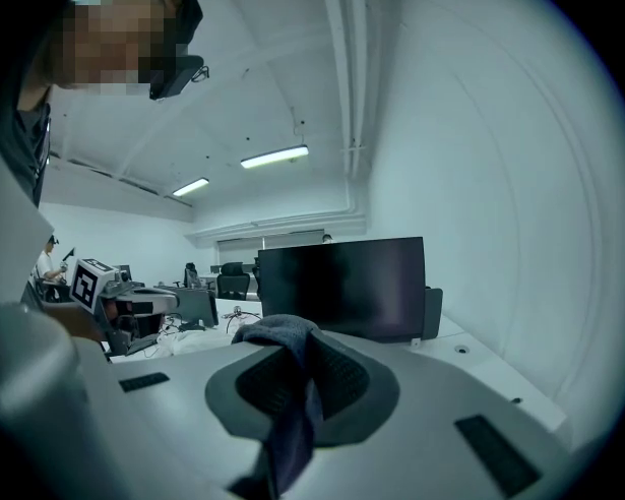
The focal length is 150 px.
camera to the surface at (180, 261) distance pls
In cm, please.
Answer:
Approximately 389.9 centimetres
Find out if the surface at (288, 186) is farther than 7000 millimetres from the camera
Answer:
No
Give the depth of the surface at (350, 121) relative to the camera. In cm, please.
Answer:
Approximately 168.5 centimetres
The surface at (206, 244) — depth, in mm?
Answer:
Approximately 4544 millimetres
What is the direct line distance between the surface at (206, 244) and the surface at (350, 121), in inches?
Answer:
Approximately 204.5 inches
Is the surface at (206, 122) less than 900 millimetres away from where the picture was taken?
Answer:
No
